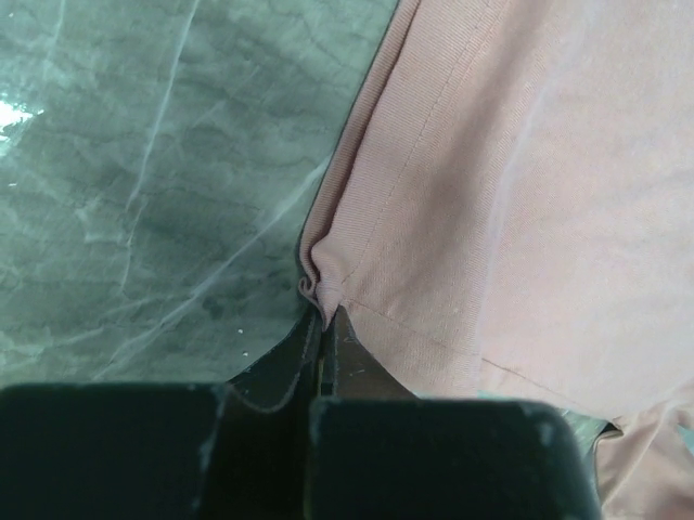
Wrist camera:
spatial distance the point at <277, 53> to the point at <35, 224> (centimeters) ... 7.1
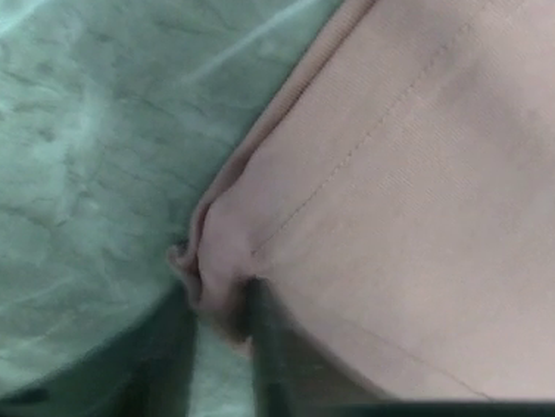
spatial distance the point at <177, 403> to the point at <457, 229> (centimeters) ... 9.4
